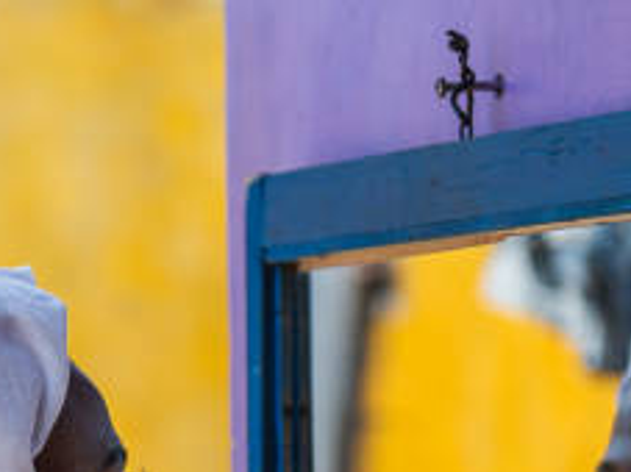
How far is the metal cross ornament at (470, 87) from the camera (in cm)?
246.1
